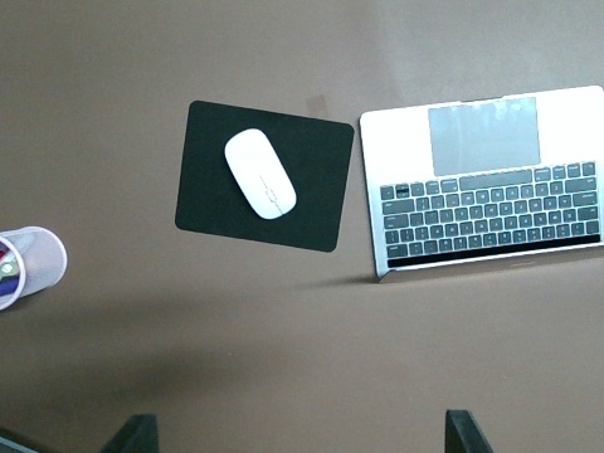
What depth does the camera see the spot at (488, 408) at in centimetres? Leave out the unit.
Answer: 62.3
Camera distance of the spot at (181, 430) in centimetres? Leave out the unit.
Answer: 65.2
Along the viewing direction, how far away is the spot at (22, 361) in centimetres? Leave out the unit.
Answer: 65.7
Give me the depth of the spot at (194, 3). Use centimetres. Leave out the unit.
Answer: 60.6
What's the depth of the spot at (292, 110) in this frame in centimetres? Leave out the unit.
Answer: 60.9
How far does the camera sit from the spot at (225, 1) in centimetres? Leave out the unit.
Answer: 60.3
depth of the spot at (546, 251)
Use centimetres. Leave out the unit.
Answer: 59.5
